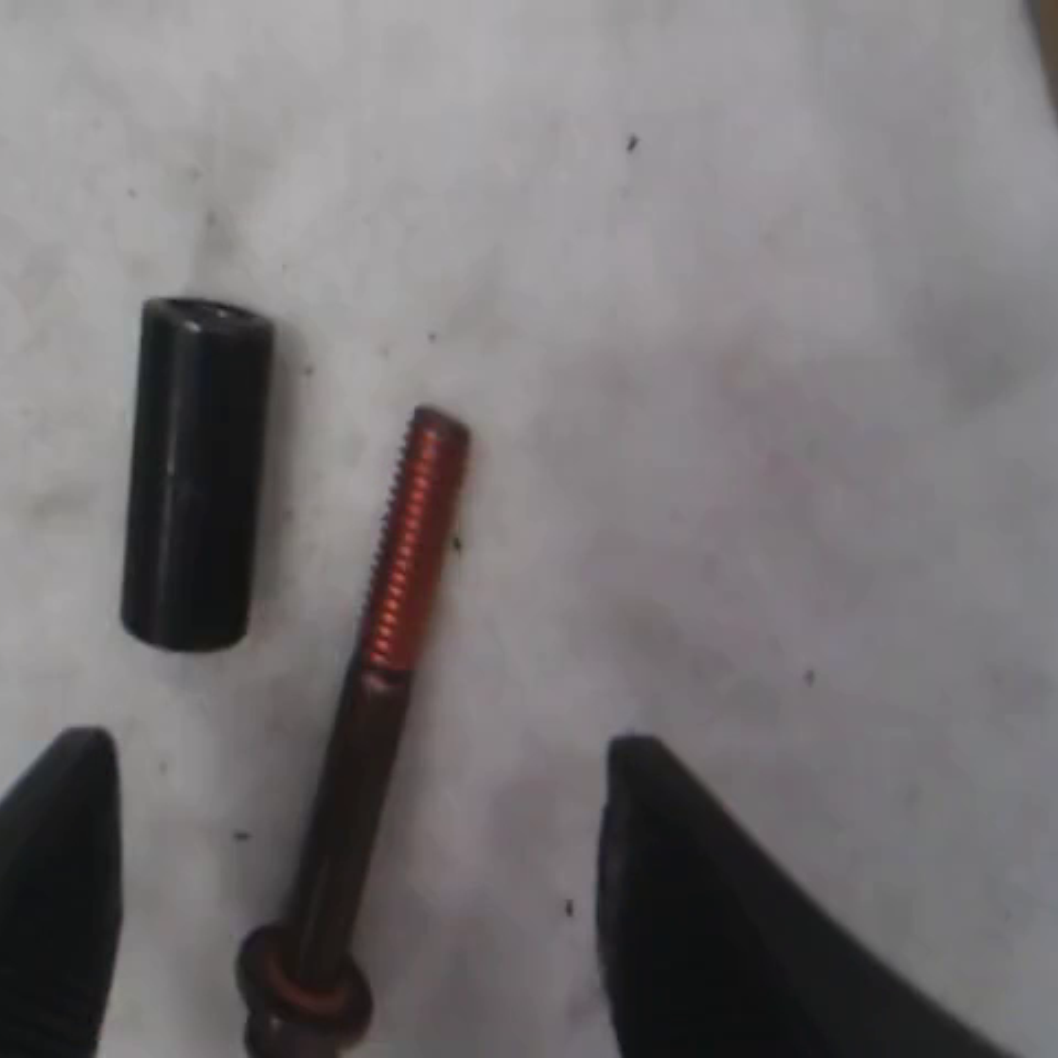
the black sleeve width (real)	1.5 cm.
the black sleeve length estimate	4.3 cm.
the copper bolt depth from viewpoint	14.4 cm.
